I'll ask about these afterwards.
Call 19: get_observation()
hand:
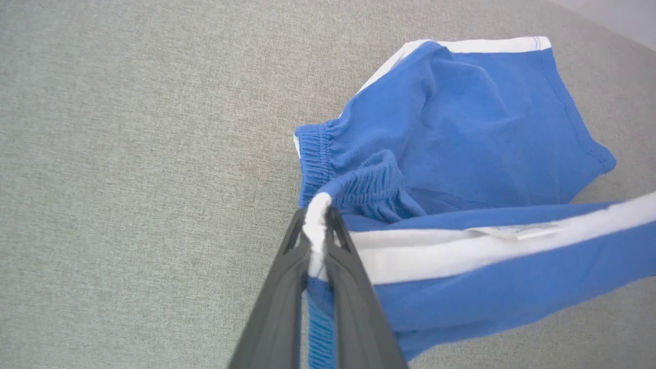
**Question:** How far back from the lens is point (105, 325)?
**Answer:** About 15.3 cm.

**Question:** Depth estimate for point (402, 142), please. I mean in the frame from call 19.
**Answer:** About 17.3 cm.

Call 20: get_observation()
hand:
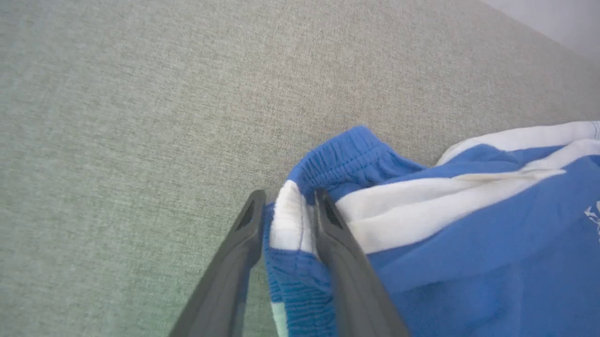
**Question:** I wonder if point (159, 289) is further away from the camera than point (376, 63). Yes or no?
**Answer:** No.

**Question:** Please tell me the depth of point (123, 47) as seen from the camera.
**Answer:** About 12.5 cm.

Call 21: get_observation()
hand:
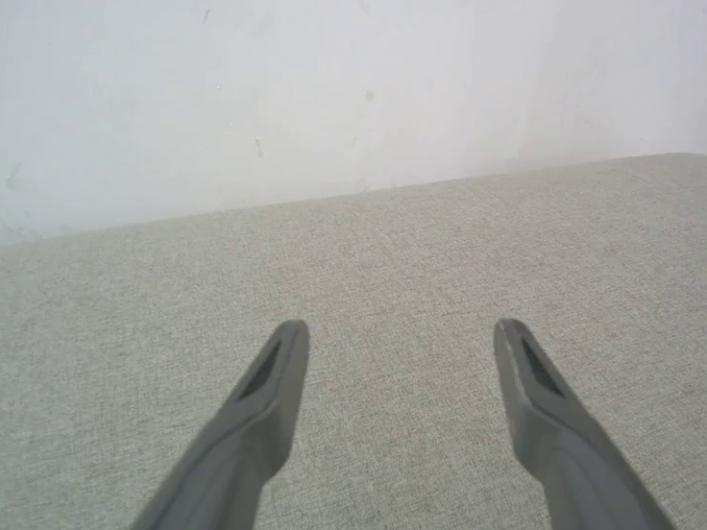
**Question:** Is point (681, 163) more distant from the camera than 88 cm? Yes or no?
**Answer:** No.

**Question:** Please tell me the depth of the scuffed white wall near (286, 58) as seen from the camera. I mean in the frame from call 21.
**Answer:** About 48.4 cm.

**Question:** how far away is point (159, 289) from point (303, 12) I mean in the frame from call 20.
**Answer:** About 18.0 cm.

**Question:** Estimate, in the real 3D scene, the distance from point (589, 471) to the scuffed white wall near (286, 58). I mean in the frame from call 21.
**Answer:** About 49.4 cm.

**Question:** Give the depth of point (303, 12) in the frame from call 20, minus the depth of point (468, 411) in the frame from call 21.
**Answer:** -6.0 cm.

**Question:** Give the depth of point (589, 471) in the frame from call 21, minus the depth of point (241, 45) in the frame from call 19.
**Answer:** -13.9 cm.

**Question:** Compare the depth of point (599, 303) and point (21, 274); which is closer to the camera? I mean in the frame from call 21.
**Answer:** Point (599, 303).

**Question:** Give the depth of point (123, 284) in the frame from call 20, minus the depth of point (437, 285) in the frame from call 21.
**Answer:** -20.1 cm.

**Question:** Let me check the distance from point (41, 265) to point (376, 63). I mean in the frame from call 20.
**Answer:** About 20.8 cm.

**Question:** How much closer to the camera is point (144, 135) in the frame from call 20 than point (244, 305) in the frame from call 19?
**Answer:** 5.3 cm.

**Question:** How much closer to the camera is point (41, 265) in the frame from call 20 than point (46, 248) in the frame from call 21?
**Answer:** 27.3 cm.

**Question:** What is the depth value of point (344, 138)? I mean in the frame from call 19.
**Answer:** About 16.6 cm.

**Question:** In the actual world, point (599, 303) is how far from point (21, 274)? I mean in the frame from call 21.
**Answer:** About 37.3 cm.

